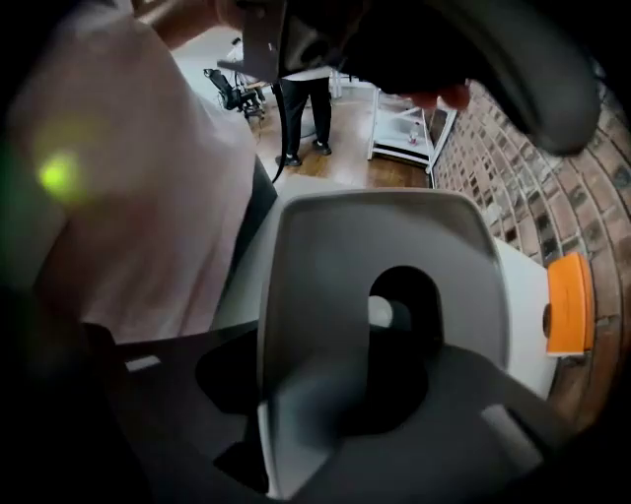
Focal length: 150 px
Compute the depth of pixel <405, 178> in camera coordinates.
Answer:
roughly 1.16 m
Compute the depth of pixel <360, 165> in camera coordinates.
Answer:
roughly 1.29 m
Compute the depth of pixel <325, 148> in camera coordinates.
Answer:
roughly 1.40 m
Compute the depth of pixel <423, 179> in camera coordinates.
Answer:
roughly 1.14 m
